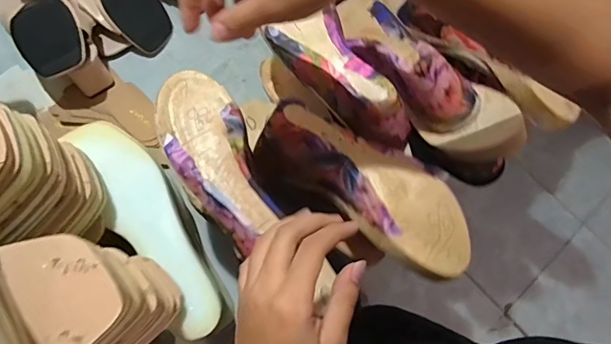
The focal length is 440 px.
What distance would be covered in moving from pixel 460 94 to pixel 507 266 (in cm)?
115.0

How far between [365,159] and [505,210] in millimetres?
1220

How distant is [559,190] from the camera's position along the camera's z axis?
4.749ft

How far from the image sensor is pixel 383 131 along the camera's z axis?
44.0 centimetres

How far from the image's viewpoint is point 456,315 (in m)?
1.33

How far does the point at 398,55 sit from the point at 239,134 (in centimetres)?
17.4

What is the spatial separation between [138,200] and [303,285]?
0.800 ft

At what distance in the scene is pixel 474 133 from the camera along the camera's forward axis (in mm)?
442

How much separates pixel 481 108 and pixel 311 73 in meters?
0.18

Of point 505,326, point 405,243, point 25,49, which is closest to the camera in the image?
point 405,243

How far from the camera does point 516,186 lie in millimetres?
1485

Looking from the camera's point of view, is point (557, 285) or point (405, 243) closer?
point (405, 243)

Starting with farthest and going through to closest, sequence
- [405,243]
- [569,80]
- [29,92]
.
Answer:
[29,92] → [405,243] → [569,80]

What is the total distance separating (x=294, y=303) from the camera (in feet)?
0.84

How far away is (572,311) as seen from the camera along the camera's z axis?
51.85 inches

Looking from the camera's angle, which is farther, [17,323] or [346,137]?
[346,137]

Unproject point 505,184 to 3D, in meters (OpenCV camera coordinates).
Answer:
(0.674, 0.043, 1.490)

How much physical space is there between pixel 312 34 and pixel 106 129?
231mm

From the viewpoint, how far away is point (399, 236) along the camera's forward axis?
37.6cm

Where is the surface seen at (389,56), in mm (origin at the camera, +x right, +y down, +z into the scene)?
(84, -116, 444)

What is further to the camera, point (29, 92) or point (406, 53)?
point (29, 92)

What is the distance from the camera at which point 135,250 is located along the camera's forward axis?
0.43 m

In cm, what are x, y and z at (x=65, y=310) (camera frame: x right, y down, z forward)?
(-13.5, 7.8, 25.2)
